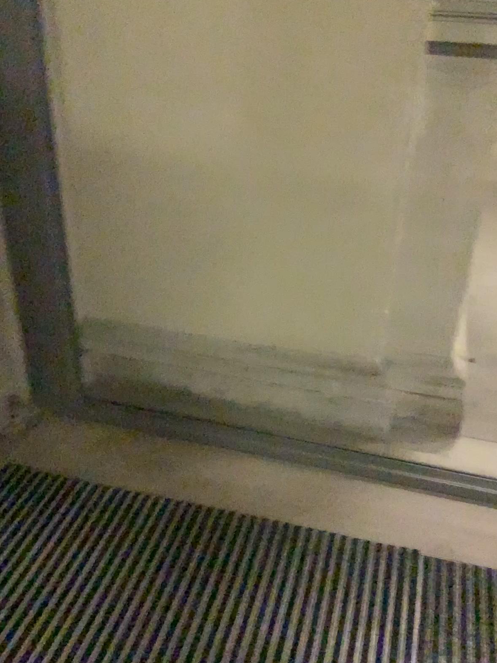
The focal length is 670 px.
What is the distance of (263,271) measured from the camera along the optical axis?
215cm

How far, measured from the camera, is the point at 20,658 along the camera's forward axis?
1560 mm

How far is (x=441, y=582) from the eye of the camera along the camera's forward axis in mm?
1745

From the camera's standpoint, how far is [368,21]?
1702 mm

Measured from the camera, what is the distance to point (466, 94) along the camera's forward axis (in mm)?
1794

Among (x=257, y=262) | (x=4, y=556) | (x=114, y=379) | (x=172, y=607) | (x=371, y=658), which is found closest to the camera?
(x=371, y=658)

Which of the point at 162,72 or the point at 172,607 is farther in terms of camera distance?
the point at 162,72

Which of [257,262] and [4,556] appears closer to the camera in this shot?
[4,556]

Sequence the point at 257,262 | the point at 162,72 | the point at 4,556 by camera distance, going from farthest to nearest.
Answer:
the point at 257,262 > the point at 162,72 > the point at 4,556

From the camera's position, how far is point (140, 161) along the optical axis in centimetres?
208

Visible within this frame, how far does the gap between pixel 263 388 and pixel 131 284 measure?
0.58 metres

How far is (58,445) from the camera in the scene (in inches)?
85.9

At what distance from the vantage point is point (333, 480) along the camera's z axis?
2058mm

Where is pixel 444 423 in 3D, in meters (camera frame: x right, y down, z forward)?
(0.67, 0.31, 2.27)

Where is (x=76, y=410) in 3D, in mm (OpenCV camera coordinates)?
(-587, 272, 2333)

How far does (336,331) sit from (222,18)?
1004mm

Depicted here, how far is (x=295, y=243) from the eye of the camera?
6.79 feet

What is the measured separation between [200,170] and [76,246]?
21.5 inches

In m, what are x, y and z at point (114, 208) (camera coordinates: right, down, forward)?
(-0.44, -0.40, 2.19)

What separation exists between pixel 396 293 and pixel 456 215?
317 mm

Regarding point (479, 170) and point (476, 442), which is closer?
point (479, 170)

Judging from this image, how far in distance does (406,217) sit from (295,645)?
1.22 meters

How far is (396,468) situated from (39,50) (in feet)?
5.17
